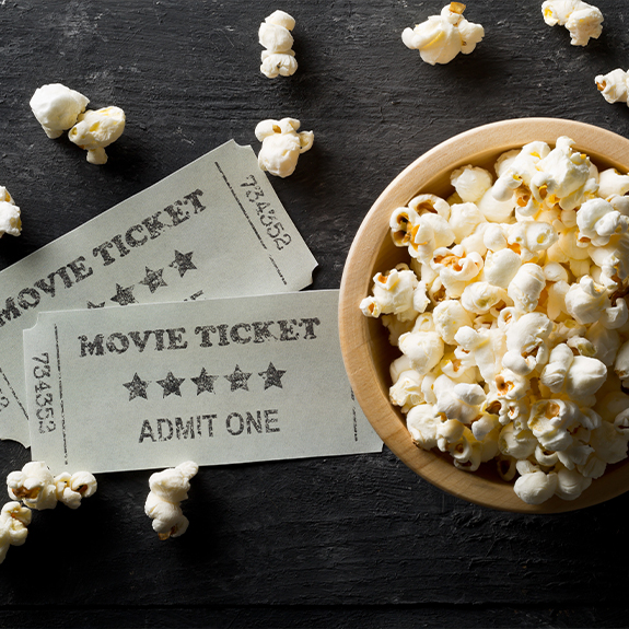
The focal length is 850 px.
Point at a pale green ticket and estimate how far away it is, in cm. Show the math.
Pixel: (191, 383)
Opposite edges: (27, 389), (346, 380)
Size in pixels = sqrt((346 - 27)^2 + (389 - 380)^2) = 319 px
True size: about 10.0 cm
Distance = focal length * true size / size in pixels = 850 * 10.0 / 319 = 26.6 cm
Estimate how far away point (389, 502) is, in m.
0.266
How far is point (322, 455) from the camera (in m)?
0.266
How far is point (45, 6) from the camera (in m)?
0.266
